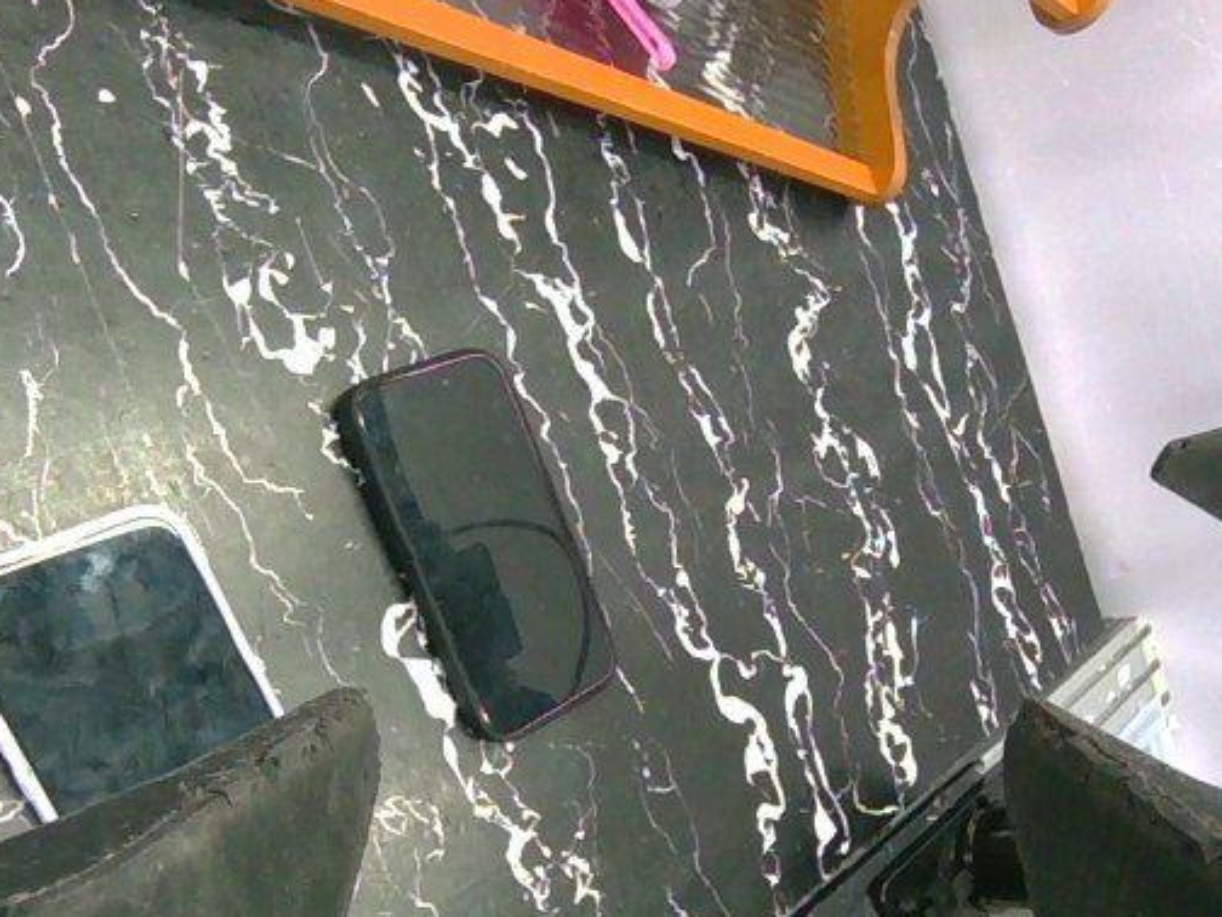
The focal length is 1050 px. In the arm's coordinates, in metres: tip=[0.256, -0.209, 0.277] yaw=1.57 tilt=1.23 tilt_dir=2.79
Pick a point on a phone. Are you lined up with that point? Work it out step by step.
Phone: pixel (432, 430)
Where the gripper would land if lowered vertically: (134, 761)
Gap right in the picture: about 0.090 m
Gap up in the picture: about 0.129 m
Picture right, in the arm's axes = (cos(yaw), sin(yaw)) = (cos(1.57), sin(1.57)) = (0.001, 1.000)
Picture up, in the arm's axes = (-sin(yaw), cos(yaw)) = (-1.000, 0.001)
Move = gap right * picture right + gap up * picture up = 0.090 * (0.001, 1.000) + 0.129 * (-1.000, 0.001) = (-0.129, 0.090) m
Goal = tip + move = (0.256, -0.209) + (-0.129, 0.090) = (0.127, -0.119) m
Length of the move = sqrt((-0.129)^2 + 0.090^2) = 0.157 m
Lined up (within 0.02 m)? 0.157 >= 0.02, so no
